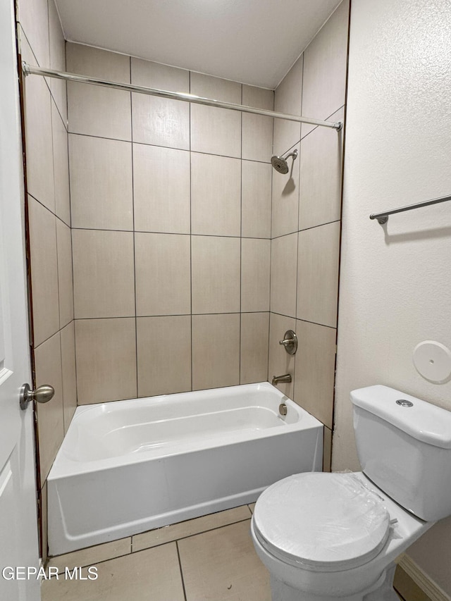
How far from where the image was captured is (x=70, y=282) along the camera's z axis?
165 centimetres

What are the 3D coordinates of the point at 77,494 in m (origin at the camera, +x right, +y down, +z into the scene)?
(-0.64, 0.84, 1.21)

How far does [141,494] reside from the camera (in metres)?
1.31

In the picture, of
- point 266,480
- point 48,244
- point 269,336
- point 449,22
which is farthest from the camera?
point 269,336

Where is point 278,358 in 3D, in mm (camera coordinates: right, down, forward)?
(380, 418, 2008)

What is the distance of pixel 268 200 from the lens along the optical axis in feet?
6.75

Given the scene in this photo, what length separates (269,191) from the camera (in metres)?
2.05

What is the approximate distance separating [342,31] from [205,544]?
2.49 m

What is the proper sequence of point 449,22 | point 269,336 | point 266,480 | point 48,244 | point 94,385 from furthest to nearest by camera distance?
point 269,336 → point 94,385 → point 266,480 → point 48,244 → point 449,22

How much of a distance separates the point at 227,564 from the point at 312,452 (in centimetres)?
66

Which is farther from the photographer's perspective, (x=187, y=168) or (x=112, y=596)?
(x=187, y=168)

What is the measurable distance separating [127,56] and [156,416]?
87.8 inches

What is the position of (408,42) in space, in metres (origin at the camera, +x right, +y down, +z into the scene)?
(0.68, -0.96, 1.05)

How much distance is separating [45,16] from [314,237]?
1.62 metres

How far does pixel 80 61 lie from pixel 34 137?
92cm

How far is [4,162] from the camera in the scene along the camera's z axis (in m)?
0.66

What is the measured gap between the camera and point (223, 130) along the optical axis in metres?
1.90

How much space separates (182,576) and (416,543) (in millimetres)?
913

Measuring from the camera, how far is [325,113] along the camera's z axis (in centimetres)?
149

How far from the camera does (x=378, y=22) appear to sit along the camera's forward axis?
1166 millimetres

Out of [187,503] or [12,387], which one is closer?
[12,387]

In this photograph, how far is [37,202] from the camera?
110cm

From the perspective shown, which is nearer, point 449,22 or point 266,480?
point 449,22
